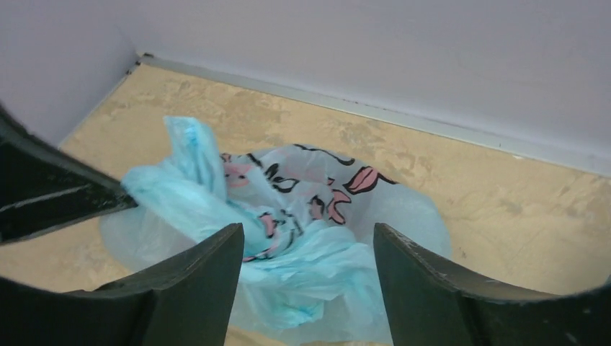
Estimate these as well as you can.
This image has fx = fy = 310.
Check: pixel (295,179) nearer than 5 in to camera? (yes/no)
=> no
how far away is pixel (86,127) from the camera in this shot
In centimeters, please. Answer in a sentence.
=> Pixel (86,127) lies at roughly 57.6 cm from the camera.
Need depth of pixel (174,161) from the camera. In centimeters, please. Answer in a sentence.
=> From the lens, pixel (174,161) is about 24.3 cm away.
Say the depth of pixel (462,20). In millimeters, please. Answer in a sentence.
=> The distance between the lens and pixel (462,20) is 310 mm.
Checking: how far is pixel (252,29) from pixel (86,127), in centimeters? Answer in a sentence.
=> A straight line from pixel (252,29) to pixel (86,127) would be 37.3 cm long.
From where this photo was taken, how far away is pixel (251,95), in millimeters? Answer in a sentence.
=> The camera is separated from pixel (251,95) by 522 mm.
